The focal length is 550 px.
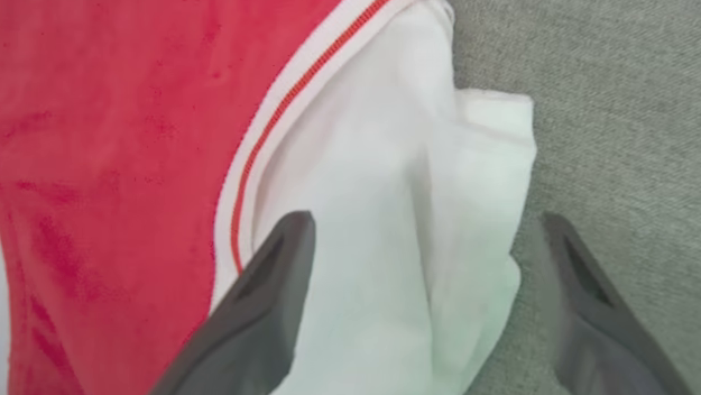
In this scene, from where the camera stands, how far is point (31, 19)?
192 mm

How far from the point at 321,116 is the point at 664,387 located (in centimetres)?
10.7

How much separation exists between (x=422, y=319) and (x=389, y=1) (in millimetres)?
82

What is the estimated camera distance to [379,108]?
0.15 m

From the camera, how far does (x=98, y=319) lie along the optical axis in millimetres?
181

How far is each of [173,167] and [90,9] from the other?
0.06 m

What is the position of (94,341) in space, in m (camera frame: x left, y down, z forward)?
(0.075, 0.042, 0.181)

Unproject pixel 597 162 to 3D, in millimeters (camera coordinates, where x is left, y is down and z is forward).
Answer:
(-67, -9, 146)

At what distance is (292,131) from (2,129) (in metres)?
0.10

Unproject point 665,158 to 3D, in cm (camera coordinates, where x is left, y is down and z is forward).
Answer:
(-8.5, -1.0, 14.2)

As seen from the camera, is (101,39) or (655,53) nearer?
(655,53)

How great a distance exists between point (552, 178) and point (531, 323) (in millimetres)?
39

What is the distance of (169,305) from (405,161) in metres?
0.08

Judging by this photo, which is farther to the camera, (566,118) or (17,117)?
(17,117)

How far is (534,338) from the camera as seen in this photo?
0.15m

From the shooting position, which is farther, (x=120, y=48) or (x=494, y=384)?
(x=120, y=48)

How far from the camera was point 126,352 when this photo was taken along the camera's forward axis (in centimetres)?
17.9

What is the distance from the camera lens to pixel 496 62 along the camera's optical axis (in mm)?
153

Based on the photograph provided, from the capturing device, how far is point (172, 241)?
0.572ft

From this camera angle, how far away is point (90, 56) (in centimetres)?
18.5

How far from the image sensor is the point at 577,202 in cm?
14.7
